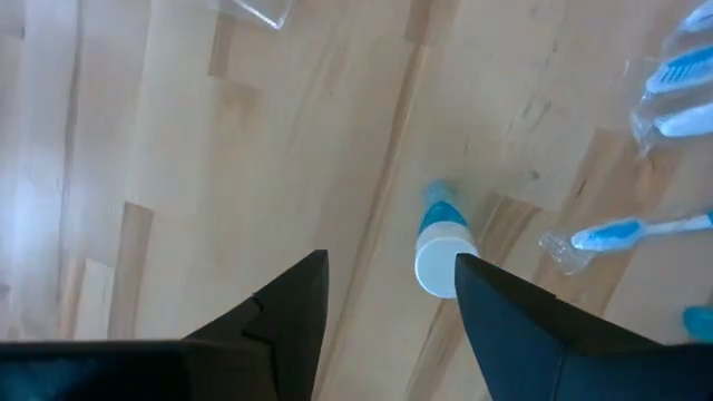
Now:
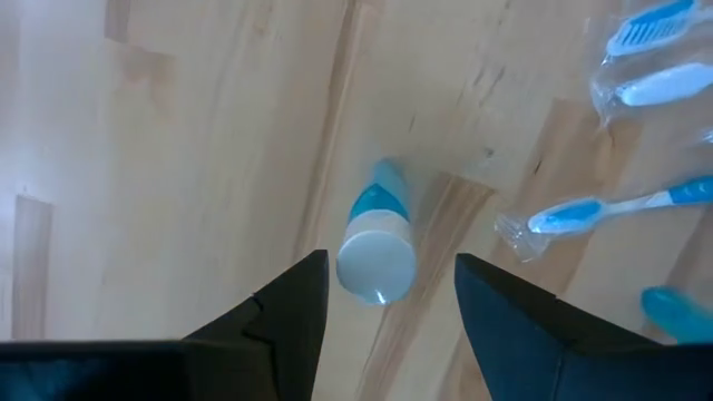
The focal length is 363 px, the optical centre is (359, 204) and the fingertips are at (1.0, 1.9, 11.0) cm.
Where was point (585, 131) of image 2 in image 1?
[625, 158]
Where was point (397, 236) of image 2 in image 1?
[466, 241]
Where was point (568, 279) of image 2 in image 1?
[610, 293]
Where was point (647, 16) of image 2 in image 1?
[683, 59]
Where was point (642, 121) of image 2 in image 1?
[681, 151]
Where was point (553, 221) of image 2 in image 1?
[594, 238]
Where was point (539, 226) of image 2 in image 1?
[582, 243]
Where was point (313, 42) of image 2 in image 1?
[381, 79]
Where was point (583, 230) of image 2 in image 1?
[624, 247]
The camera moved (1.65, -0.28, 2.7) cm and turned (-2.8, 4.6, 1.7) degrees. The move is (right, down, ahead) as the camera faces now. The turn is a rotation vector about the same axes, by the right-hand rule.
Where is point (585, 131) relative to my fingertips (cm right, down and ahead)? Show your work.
In image 1: (625, 158)
Lens distortion: small
With the camera's turn undone = (625, 158) rotated by (2.8, -4.6, -1.7) degrees = (583, 136)
Parallax in y = 136 - 131 = 5 px, too small to triangulate
Estimated depth: about 16.8 cm
Right of the camera = (x - centre x) * depth / focal length = (585 - 359) * 16.8 / 363 = 10.5 cm
Down from the camera = (y - centre y) * depth / focal length = (131 - 204) * 16.8 / 363 = -3.4 cm
From the fingertips = (right, down, depth) - fingertips = (10.5, -3.4, 16.8) - (1.0, 1.9, 11.0) = (9.5, -5.3, 5.8) cm
Would closing now pinch that exact spot? no
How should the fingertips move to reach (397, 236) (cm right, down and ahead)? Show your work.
In image 1: (466, 241)
Lens distortion: small
With the camera's turn undone = (466, 241) rotated by (2.8, -4.6, -1.7) degrees = (435, 220)
Parallax in x = 435 - 397 = 38 px
Pixels from centre = 435 - 359 = 76 px
Depth = (focal length * move right - pixels from centre * move ahead) / parallax = (363 * 1.65 - 76 * 2.7) / 38 = (598.95 - 205.2) / 38 = 393.75 / 38 = 10.4 cm
Right of the camera = (x - centre x) * depth / focal length = (397 - 359) * 10.4 / 363 = 1.1 cm
Down from the camera = (y - centre y) * depth / focal length = (236 - 204) * 10.4 / 363 = 0.9 cm
From the fingertips = (right, down, depth) - fingertips = (1.1, 0.9, 10.4) - (1.0, 1.9, 11.0) = (0.1, -1.0, -0.6) cm
Would closing now pinch that exact spot? maybe
